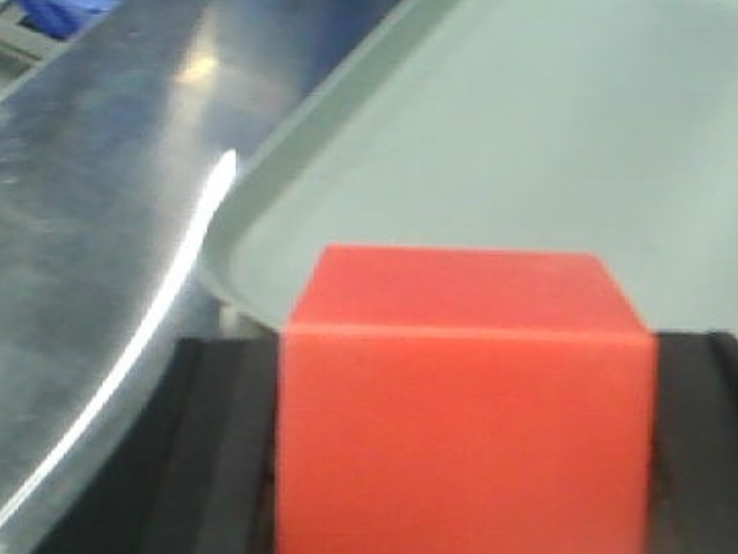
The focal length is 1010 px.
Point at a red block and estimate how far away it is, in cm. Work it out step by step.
Position in the image: (468, 390)
Opposite edges: (277, 449), (648, 463)
Size in the image = √((648 − 277)² + (463 − 449)²) = 371 px
Actual size ≈ 3.4 cm
Distance = focal length × actual size / size in the image = 1010 × 3.4 / 371 = 9.3 cm
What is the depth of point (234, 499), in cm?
8.5
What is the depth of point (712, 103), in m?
0.378
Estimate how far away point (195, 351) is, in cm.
10.6
